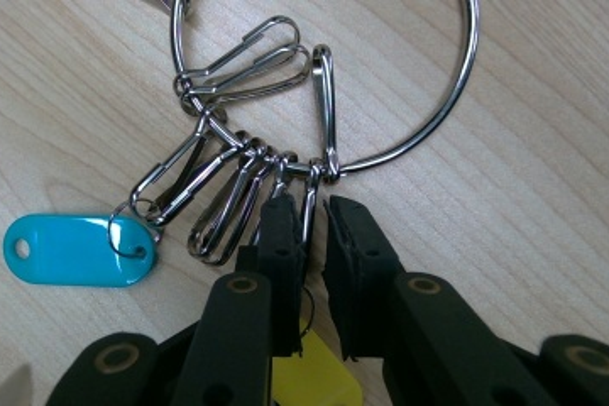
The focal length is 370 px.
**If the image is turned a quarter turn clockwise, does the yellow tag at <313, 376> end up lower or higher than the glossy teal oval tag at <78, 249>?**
lower

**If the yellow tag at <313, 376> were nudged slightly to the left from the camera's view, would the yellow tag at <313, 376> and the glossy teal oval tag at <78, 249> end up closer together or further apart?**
closer together

